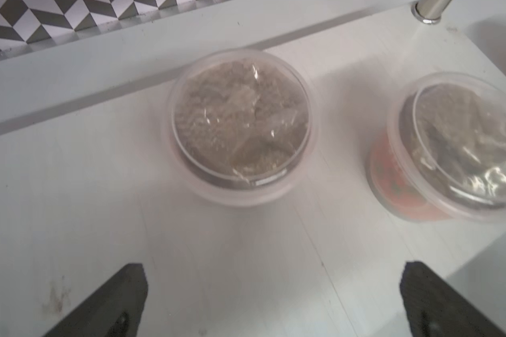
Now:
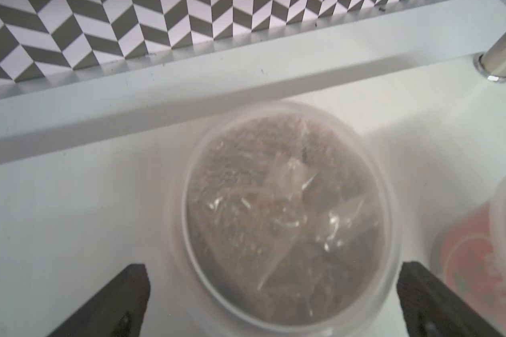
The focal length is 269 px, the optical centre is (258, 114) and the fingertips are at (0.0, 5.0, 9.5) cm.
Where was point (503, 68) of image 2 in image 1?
[433, 12]
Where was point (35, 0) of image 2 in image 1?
out of view
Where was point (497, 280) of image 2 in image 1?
[392, 156]
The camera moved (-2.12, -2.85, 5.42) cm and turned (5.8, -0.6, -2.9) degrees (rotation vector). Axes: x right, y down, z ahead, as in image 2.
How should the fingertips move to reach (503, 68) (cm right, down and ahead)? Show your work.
Same point in image 1: (433, 12)
Lens distortion: small
With the camera's turn undone = (433, 12) rotated by (-5.8, 0.6, 2.9) degrees = (436, 50)
Shift in x = 436 - 503 = -67 px
Pixels from centre = 436 - 258 = 178 px
Depth = (focal length · move right - pixels from centre · move ahead) / shift = (269 · (-2.12) - 178 · 5.42) / (-67) = (-570.28 - 964.76) / (-67) = -1535.04 / (-67) = 22.9 cm
Right of the camera = (x - centre x) · depth / focal length = (503 - 258) · 22.9 / 269 = 20.9 cm
Down from the camera = (y - centre y) · depth / focal length = (68 - 114) · 22.9 / 269 = -3.9 cm
Offset = (right, down, depth) - fingertips = (20.9, -3.9, 22.9) - (0.0, 5.0, 9.5) = (20.9, -8.9, 13.4) cm
If I closed now, would that point be between the fingertips? no
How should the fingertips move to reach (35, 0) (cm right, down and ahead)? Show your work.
Same point in image 1: out of view, so can't triangulate
Estimated depth ≈ 21.3 cm
Right of the camera ≈ -17.8 cm
Down from the camera ≈ -8.5 cm
Offset = (right, down, depth) - fingertips = (-17.8, -8.5, 21.3) - (0.0, 5.0, 9.5) = (-17.8, -13.5, 11.8) cm
If I closed now, would that point be between the fingertips? no
